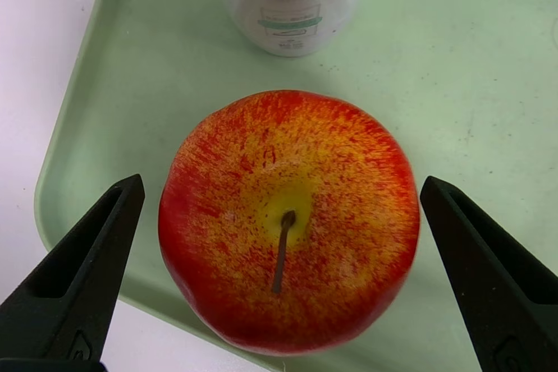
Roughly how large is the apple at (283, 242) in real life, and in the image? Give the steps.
Physical span ≈ 7.3 cm
Edges: (256, 352), (320, 95)
Span in the image = √((320 - 256)² + (352 - 95)²) = 265 px
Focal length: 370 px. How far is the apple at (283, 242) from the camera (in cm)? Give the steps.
Depth = focal length · physical span / span in the image = 370 · 7.3 / 265 = 10.2 cm
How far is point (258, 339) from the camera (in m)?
0.10
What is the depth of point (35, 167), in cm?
17.3
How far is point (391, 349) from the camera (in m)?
0.16
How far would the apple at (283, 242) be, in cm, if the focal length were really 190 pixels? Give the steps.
Depth = focal length · physical span / span in the image = 190 · 7.3 / 265 = 5.2 cm
